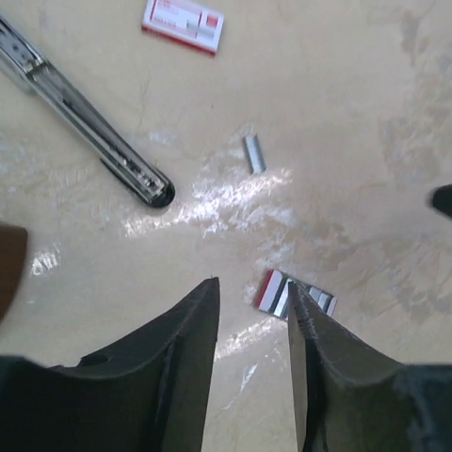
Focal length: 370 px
right of the claw: the red-and-white box near (186, 23)? Nope
I need the approach-axis distance from the fingertips to the red-and-white box near (186, 23). Give it in cm. 28.2
